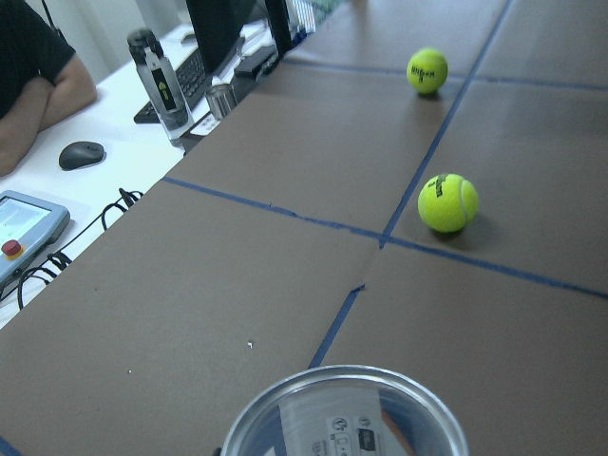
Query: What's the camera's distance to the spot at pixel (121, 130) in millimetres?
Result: Around 1112 mm.
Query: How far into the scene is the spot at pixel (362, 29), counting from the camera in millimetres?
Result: That's 1027 mm.
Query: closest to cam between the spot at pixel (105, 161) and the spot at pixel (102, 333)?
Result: Pretty sure it's the spot at pixel (102, 333).
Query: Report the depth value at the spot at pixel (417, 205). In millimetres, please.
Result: Maybe 595 mm.
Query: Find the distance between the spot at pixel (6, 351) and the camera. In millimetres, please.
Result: Roughly 539 mm from the viewpoint.
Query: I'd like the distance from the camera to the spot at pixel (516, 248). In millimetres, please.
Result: Looks like 514 mm.
